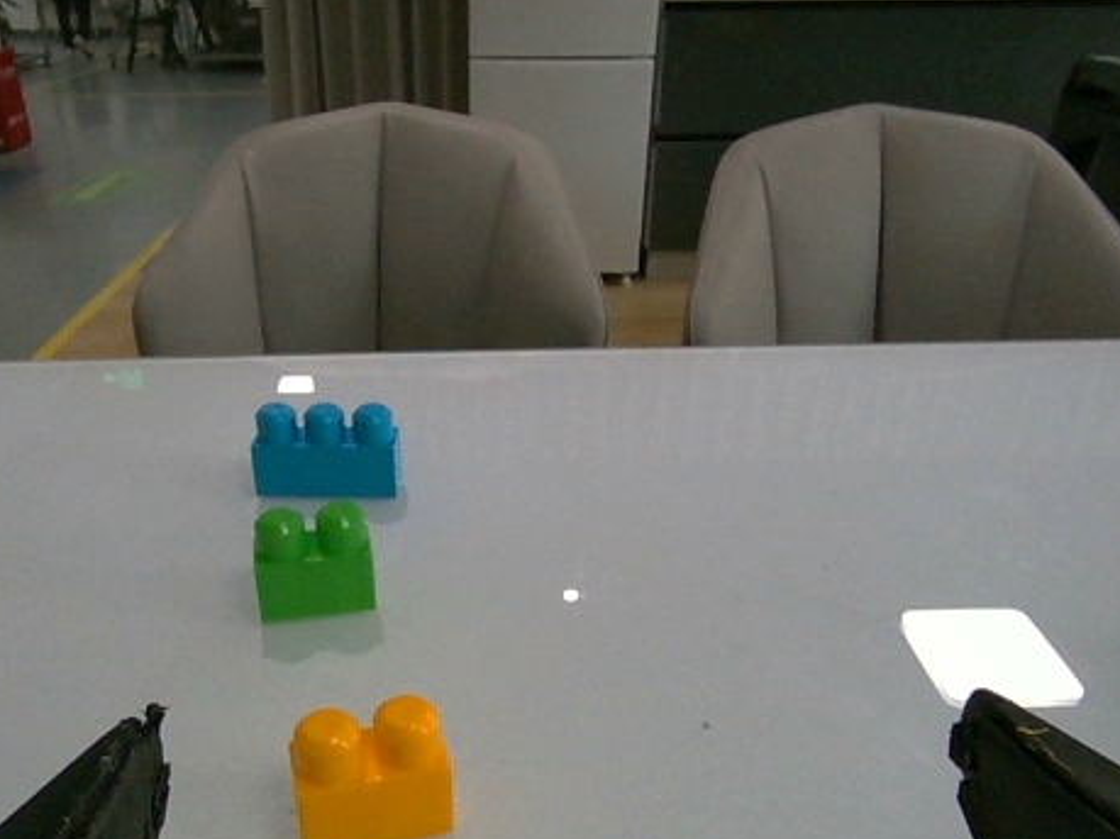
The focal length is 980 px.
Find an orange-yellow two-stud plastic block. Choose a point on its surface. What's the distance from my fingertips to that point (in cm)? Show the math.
Where the fingertips would meet: pixel (532, 702), depth ≈ 10.2 cm
Orange-yellow two-stud plastic block: pixel (374, 786), depth ≈ 38.3 cm
Forward = object depth − fingertip depth = 38.3 − 10.2 = 28.1 cm
Right of the fingertips ≈ -3.7 cm
Down from the fingertips ≈ 9.2 cm
Total distance = √(forward² + right² + down²) = √(28.1² + (-3.7)² + 9.2²) = 29.8 cm
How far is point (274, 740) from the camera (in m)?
0.458
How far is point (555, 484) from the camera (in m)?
0.668
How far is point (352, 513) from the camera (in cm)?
53.0
